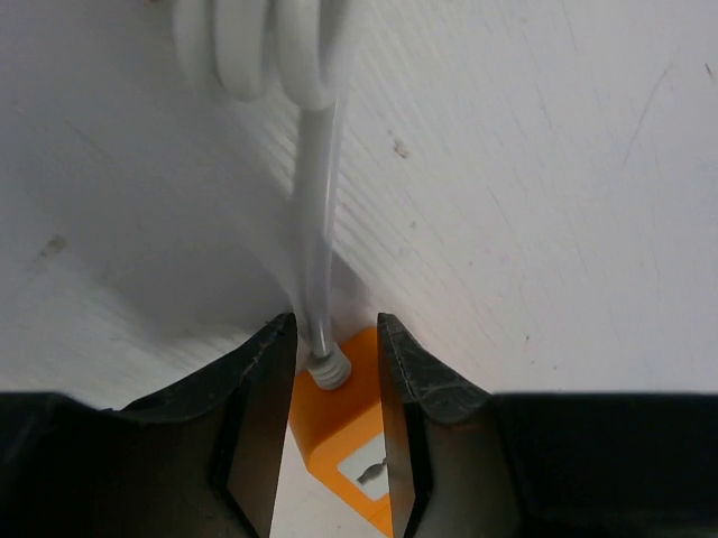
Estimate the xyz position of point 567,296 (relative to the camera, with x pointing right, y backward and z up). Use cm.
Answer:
(10.2, -20.7, -1.1)

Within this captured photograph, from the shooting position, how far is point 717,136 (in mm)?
194

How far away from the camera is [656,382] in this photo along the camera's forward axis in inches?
11.47

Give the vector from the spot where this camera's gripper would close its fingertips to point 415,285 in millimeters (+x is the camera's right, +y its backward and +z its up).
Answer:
(30, -17, 12)

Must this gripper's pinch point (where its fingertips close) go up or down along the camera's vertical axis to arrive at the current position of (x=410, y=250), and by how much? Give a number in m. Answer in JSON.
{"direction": "up", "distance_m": 0.025}

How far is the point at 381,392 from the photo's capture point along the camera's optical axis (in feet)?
0.428

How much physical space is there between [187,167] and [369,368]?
0.284 ft

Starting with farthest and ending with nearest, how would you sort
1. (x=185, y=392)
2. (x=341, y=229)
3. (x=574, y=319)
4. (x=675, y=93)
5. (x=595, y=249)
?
(x=574, y=319)
(x=595, y=249)
(x=675, y=93)
(x=341, y=229)
(x=185, y=392)

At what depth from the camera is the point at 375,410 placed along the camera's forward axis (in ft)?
0.465

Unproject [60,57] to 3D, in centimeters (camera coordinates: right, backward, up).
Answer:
(-6.3, -9.5, 4.7)

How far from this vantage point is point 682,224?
0.216 m

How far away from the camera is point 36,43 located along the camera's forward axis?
3.65 inches

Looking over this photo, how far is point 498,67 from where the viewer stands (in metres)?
0.137

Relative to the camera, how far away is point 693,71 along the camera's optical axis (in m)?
0.169

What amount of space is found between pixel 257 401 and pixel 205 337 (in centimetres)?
5.5

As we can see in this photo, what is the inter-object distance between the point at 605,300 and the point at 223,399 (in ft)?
0.688

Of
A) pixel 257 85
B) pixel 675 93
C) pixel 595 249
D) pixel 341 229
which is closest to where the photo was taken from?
pixel 257 85

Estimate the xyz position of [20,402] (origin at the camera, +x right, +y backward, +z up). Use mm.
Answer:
(-26, -34, -10)

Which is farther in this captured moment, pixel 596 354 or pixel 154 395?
pixel 596 354

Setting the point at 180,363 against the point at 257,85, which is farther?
the point at 180,363

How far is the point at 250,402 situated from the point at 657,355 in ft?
0.931

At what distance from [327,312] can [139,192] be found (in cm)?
7.0

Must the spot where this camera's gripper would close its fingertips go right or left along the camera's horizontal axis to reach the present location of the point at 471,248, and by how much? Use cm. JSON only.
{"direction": "right", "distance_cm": 5.2}

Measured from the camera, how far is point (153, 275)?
0.126 m

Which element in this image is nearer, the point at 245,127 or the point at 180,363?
the point at 245,127

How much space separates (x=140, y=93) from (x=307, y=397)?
0.104 metres

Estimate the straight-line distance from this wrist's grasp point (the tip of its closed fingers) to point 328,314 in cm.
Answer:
0.6
